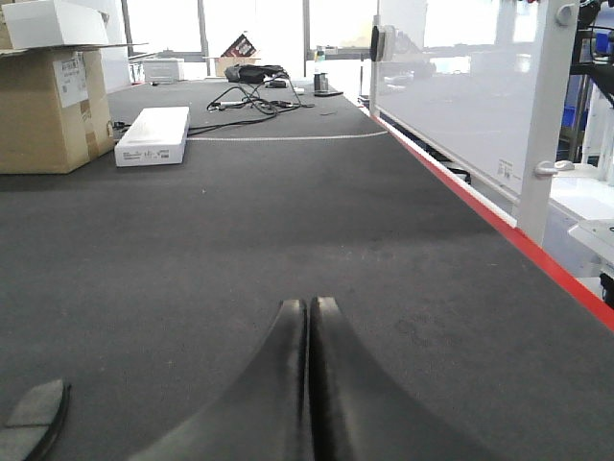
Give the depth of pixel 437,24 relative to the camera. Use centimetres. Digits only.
106.6
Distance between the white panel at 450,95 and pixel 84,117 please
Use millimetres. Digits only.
794
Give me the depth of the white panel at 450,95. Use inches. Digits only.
40.0
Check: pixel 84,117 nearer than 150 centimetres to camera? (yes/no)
yes
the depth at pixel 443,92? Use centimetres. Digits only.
105.8
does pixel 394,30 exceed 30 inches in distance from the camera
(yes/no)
yes
